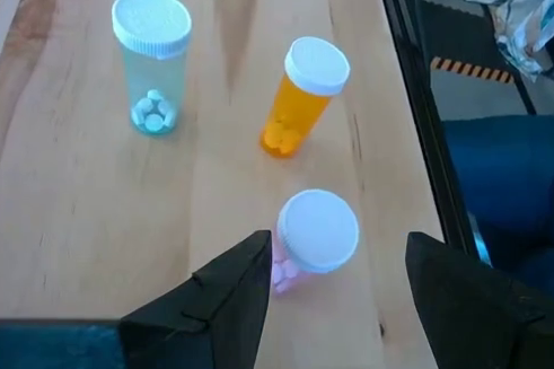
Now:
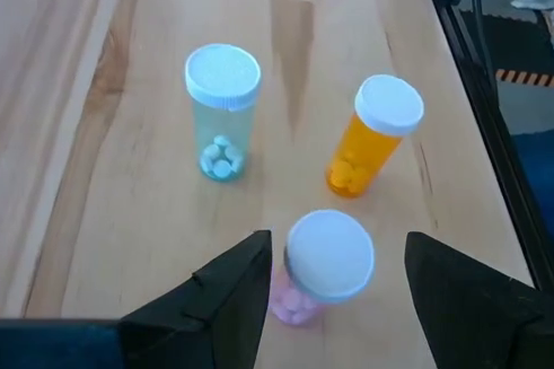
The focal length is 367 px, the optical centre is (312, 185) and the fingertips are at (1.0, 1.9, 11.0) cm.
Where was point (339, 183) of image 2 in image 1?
[272, 144]
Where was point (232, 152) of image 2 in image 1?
[165, 107]
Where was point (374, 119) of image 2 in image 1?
[303, 79]
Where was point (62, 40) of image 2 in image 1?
out of view
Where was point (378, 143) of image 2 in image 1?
[308, 104]
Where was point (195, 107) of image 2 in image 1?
[123, 53]
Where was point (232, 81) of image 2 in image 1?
[162, 28]
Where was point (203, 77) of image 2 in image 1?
[131, 22]
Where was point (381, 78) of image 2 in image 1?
[311, 40]
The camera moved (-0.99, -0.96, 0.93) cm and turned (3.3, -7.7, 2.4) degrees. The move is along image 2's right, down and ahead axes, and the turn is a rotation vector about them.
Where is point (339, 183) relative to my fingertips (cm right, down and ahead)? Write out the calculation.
Match in image 1: (272, 144)
Lens distortion: small
With the camera's turn undone = (272, 144) rotated by (-3.3, 7.7, -2.4) degrees = (320, 166)
Disparity in x = 320 - 339 = -19 px
Pixels from centre = 320 - 312 = 8 px
Depth = (focal length · move right - pixels from centre · move ahead) / disparity = (367 · (-0.99) - 8 · 0.93) / (-19) = (-363.33 - 7.44) / (-19) = -370.77 / (-19) = 19.5 cm
Right of the camera = (x - centre x) · depth / focal length = (339 - 312) · 19.5 / 367 = 1.4 cm
Down from the camera = (y - centre y) · depth / focal length = (183 - 185) · 19.5 / 367 = -0.1 cm
Offset = (right, down, depth) - fingertips = (1.4, -0.1, 19.5) - (1.0, 1.9, 11.0) = (0.4, -2.0, 8.5) cm
Between the fingers? no
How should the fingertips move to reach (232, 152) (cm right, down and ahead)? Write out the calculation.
Match in image 1: (165, 107)
Lens distortion: small, but there's too little parallax to triangulate reliably
Estimated depth ≈ 16.6 cm
Right of the camera = (x - centre x) · depth / focal length = (232 - 312) · 16.6 / 367 = -3.6 cm
Down from the camera = (y - centre y) · depth / focal length = (152 - 185) · 16.6 / 367 = -1.5 cm
Offset = (right, down, depth) - fingertips = (-3.6, -1.5, 16.6) - (1.0, 1.9, 11.0) = (-4.6, -3.4, 5.6) cm
Between the fingers? no
